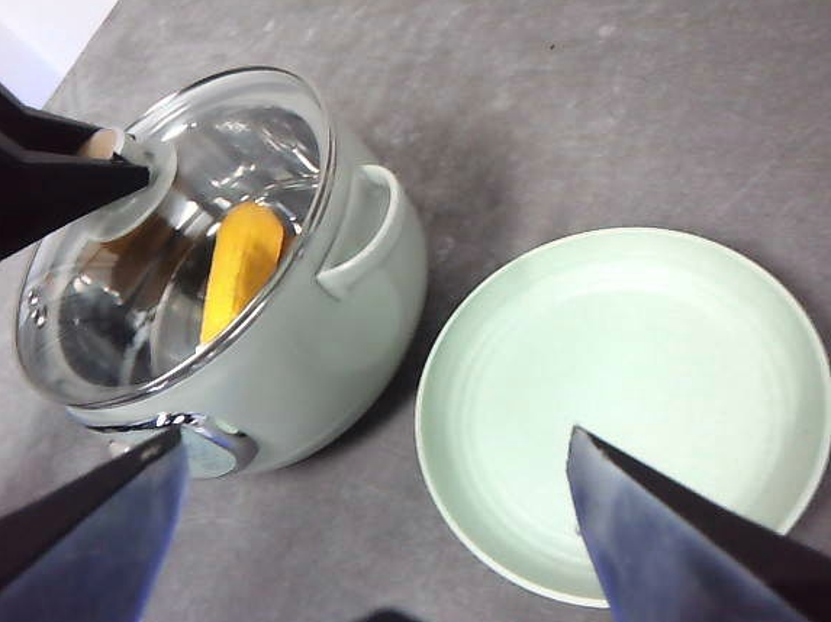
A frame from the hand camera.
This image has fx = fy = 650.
**Question:** Left/right offset of the steamer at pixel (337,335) with respect to the end effector?
**Answer:** That's 2.2 centimetres to the left.

**Question:** Left or right of the claw is the yellow corn?
**Answer:** I'd say left.

**Question:** Tell me which way, left or right, the TCP should go for the plate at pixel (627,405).
**Answer:** Right, that's it.

**Question:** Camera-to-yellow corn range?
**Answer:** Roughly 42.9 centimetres from the viewpoint.

